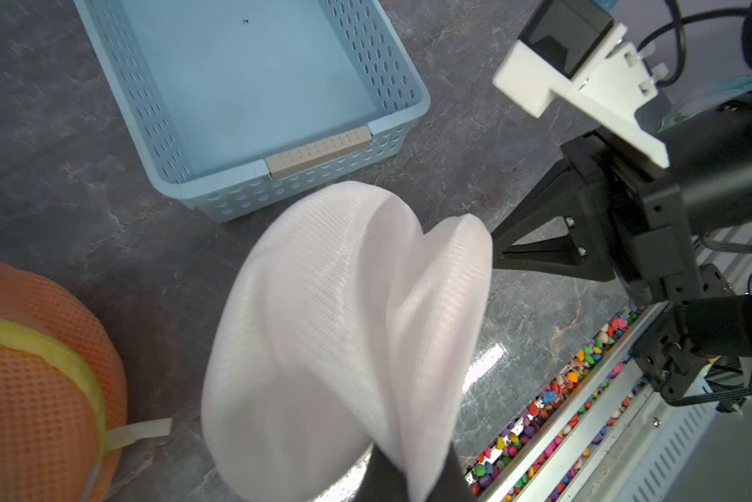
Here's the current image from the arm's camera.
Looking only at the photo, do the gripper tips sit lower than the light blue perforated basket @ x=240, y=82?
Yes
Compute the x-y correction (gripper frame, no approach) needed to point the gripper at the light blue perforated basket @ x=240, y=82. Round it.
17 centimeters to the left; 10 centimeters up
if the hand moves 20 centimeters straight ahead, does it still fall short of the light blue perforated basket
Yes
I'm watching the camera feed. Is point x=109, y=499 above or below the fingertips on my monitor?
Below
